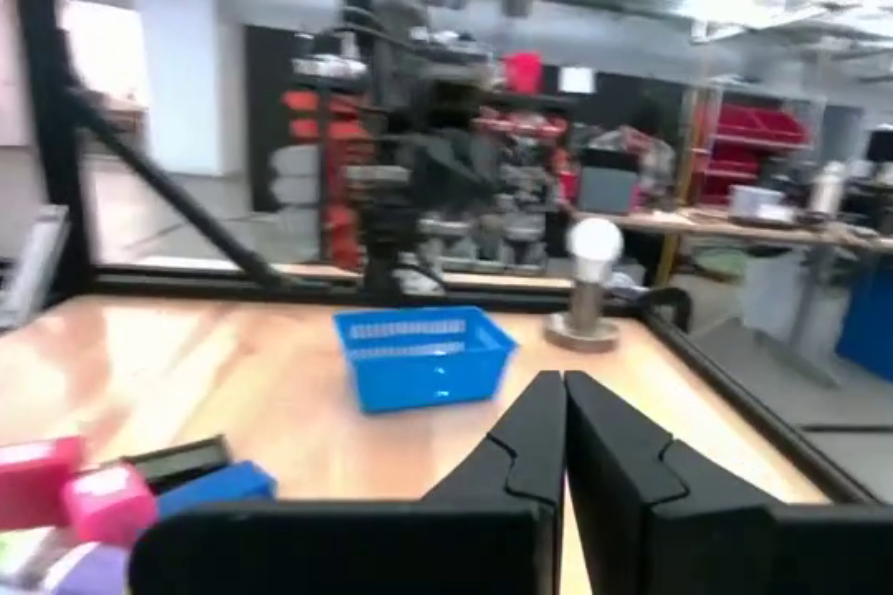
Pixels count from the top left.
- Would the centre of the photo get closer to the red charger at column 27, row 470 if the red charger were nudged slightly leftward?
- no
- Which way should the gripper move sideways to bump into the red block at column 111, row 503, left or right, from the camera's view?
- left
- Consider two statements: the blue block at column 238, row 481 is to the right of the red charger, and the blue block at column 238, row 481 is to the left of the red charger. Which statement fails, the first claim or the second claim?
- the second claim
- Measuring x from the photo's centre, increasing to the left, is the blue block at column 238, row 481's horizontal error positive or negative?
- positive
